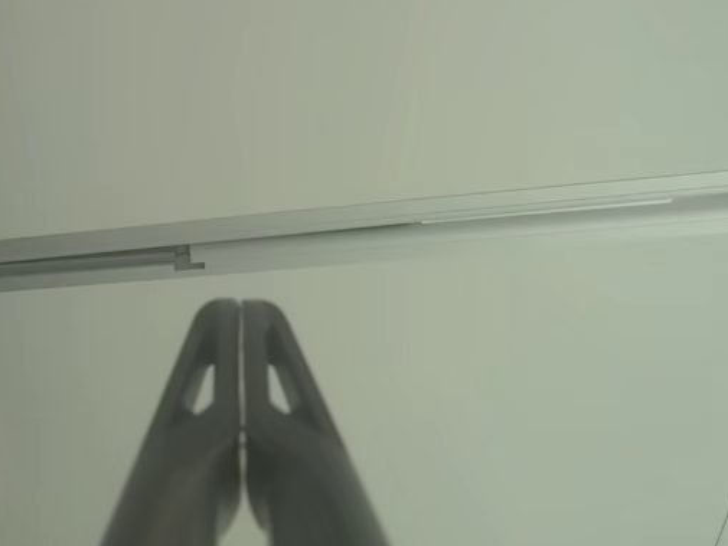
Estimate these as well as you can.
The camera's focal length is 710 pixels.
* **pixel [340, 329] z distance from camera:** 87 centimeters
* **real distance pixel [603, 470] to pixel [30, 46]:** 93 centimeters
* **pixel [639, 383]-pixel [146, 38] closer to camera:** pixel [146, 38]
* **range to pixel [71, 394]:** 83 centimeters
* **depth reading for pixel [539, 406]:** 99 centimeters
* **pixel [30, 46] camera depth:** 62 centimeters
